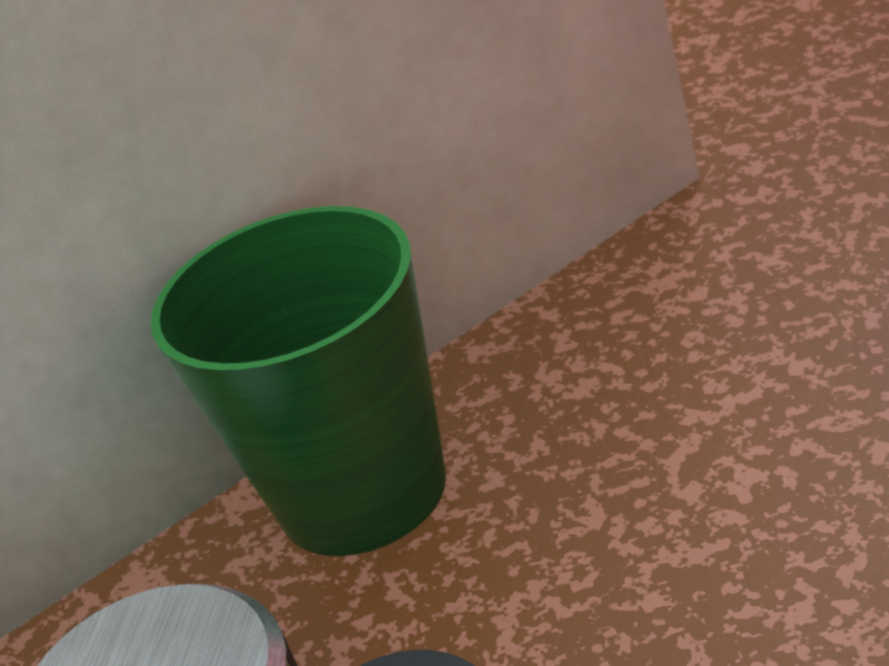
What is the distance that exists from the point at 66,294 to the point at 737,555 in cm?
22.7

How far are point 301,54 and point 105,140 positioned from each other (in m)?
0.073

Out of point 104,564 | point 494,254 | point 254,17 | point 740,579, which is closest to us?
point 740,579

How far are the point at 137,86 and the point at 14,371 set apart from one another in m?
0.099

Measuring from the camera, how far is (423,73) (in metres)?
0.570

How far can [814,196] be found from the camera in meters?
0.637

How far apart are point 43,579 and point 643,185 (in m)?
0.278

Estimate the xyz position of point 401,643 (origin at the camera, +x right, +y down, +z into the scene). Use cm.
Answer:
(-1.3, 9.6, 50.2)

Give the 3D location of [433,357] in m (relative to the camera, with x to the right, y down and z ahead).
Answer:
(-0.004, 0.009, 0.618)

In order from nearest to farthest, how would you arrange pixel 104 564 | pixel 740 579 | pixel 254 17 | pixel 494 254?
pixel 740 579 → pixel 254 17 → pixel 104 564 → pixel 494 254

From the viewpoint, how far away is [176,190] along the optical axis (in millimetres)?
530

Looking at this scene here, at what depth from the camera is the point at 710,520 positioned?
0.510 m

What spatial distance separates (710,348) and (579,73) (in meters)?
0.117

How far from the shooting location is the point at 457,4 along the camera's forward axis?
1.863ft

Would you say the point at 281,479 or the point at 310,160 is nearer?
the point at 281,479

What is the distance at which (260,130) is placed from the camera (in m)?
0.540

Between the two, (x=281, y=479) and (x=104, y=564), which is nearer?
(x=281, y=479)

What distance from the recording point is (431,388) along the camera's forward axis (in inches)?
21.07

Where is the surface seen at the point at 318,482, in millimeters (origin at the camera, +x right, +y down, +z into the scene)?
(-40, 47, 514)

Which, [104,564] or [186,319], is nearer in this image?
[186,319]

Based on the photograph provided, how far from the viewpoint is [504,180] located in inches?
23.98

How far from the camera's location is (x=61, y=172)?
0.504m

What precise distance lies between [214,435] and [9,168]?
129 millimetres
